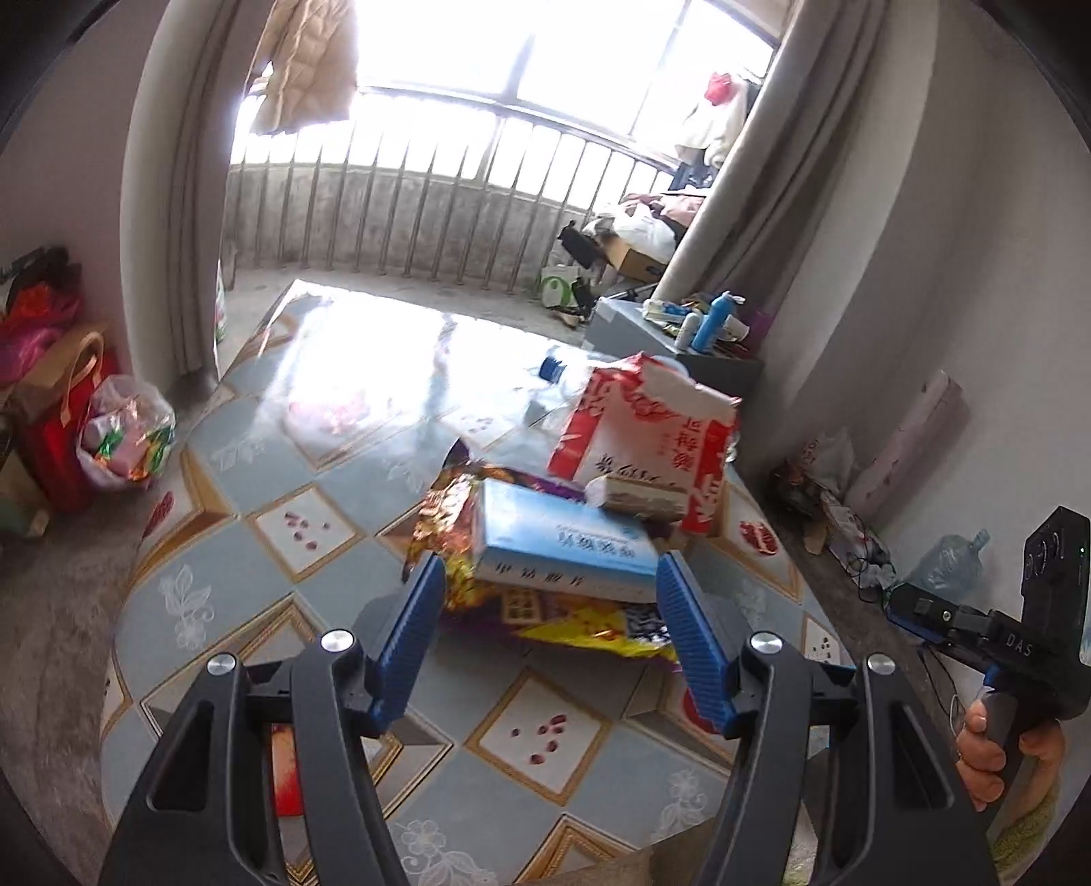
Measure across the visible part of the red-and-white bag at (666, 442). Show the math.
Physical span ≈ 16.7 cm
Edges: (578, 405), (723, 466)
Span in pixels = sqrt((723 - 578)^2 + (466 - 405)^2) = 157 px
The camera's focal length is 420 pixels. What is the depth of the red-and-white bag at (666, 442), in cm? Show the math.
Distance = focal length * physical span / span in pixels = 420 * 16.7 / 157 = 44.7 cm
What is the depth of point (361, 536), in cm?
28.5
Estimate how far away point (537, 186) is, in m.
1.895
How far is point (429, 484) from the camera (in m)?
0.347
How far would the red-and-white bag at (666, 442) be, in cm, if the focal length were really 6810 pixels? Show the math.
Distance = focal length * physical span / span in pixels = 6810 * 16.7 / 157 = 724.4 cm
